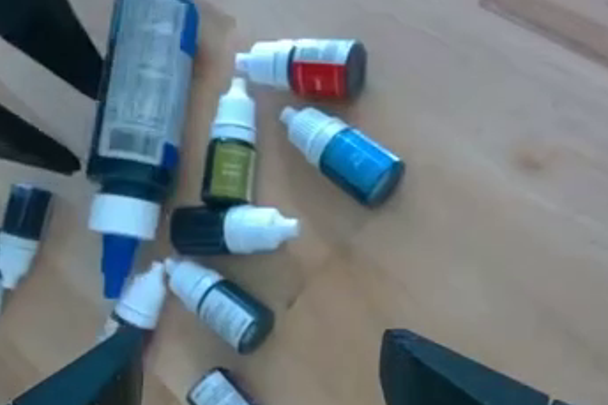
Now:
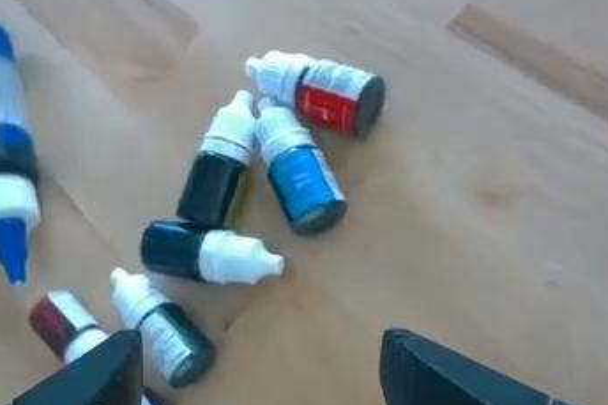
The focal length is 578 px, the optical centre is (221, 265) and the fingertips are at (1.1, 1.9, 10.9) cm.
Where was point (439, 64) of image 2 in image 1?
[472, 40]
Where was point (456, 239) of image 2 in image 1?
[499, 204]
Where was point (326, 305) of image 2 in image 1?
[377, 271]
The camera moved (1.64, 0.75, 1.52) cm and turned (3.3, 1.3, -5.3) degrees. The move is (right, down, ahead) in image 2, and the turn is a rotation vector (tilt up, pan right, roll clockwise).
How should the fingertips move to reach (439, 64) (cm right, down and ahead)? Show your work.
In image 1: (472, 40)
Lens distortion: small
Without the rotation = (472, 40) rotated by (-3.3, -1.3, 5.3) degrees = (470, 102)
Shift in y = 102 - 64 = 38 px
Pixels from centre = 102 - 265 = -163 px
Depth = (focal length * move down - pixels from centre * move ahead) / shift = (578 * 0.75 - (-163) * 1.52) / 38 = (433.5 - (-247.76)) / 38 = 681.26 / 38 = 17.9 cm
Right of the camera = (x - centre x) * depth / focal length = (439 - 221) * 17.9 / 578 = 6.8 cm
Down from the camera = (y - centre y) * depth / focal length = (64 - 265) * 17.9 / 578 = -6.2 cm
Offset = (right, down, depth) - fingertips = (6.8, -6.2, 17.9) - (1.1, 1.9, 10.9) = (5.7, -8.1, 7.0) cm
Between the fingers? no
